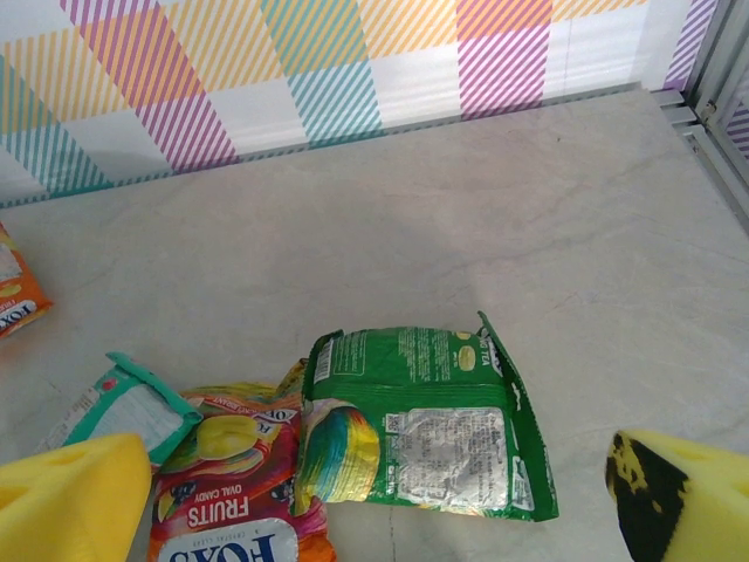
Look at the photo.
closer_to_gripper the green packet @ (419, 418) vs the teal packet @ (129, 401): The green packet
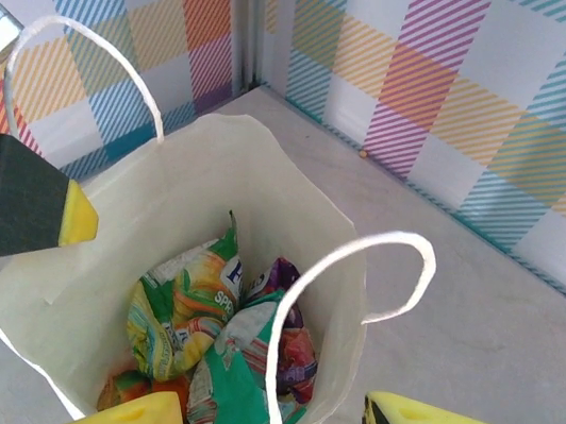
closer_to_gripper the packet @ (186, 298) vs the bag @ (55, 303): The bag
